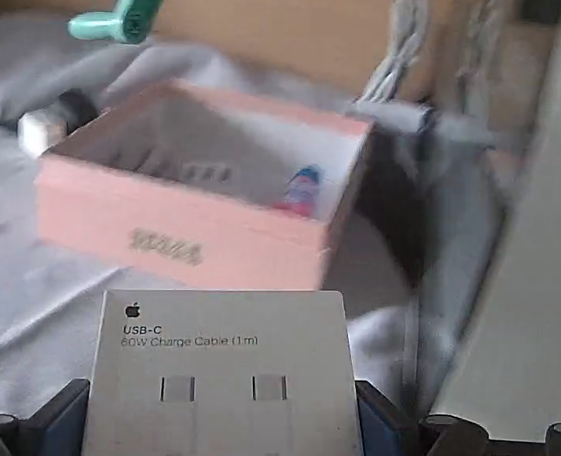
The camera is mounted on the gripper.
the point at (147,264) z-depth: 14.9 in
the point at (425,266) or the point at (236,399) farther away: the point at (425,266)
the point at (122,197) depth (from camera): 14.2 in
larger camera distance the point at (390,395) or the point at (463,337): the point at (390,395)
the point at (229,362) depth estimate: 5.1 in
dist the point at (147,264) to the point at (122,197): 1.9 in
